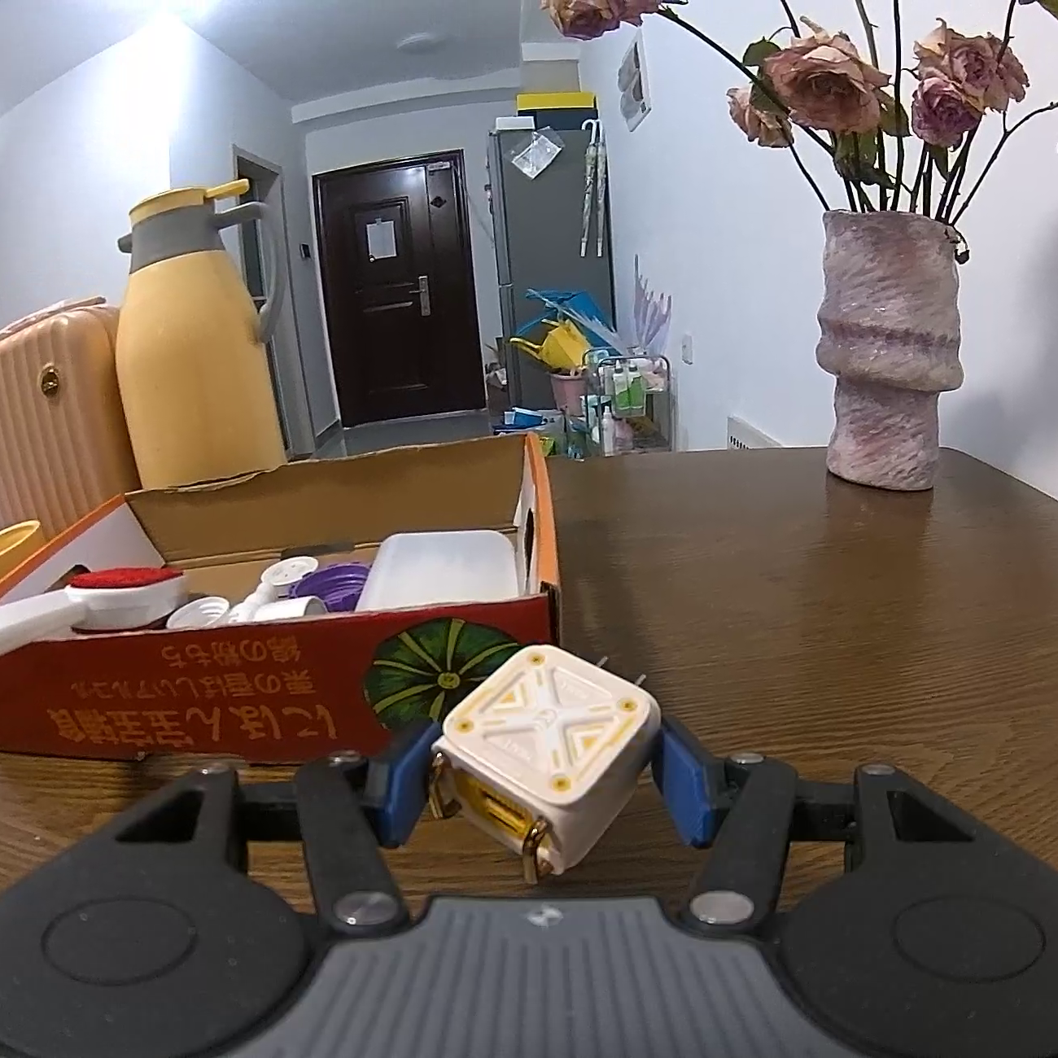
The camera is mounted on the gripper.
Which is the smaller object in reality, the pink vase or the white cube charger? Answer: The white cube charger.
In terms of distance from the camera, is the white cube charger closer or farther than the pink vase? Answer: Closer.
quick one: does the pink vase move right or left to get to the cardboard box at pixel (x=290, y=692)? Answer: Left.
in this photo, which way does the cardboard box at pixel (x=290, y=692) have to slide to end up at the white cube charger: right or left? Answer: Right.
does moving the cardboard box at pixel (x=290, y=692) to the pink vase mean bringing it closer to the camera or farther from the camera? Answer: Farther.
To get to the cardboard box at pixel (x=290, y=692), what vertical direction in the photo does the pink vase need to move in? Answer: Down.
Hey, in this wrist-cam shot, is the white cube charger down or up from the pink vase? Answer: Down.
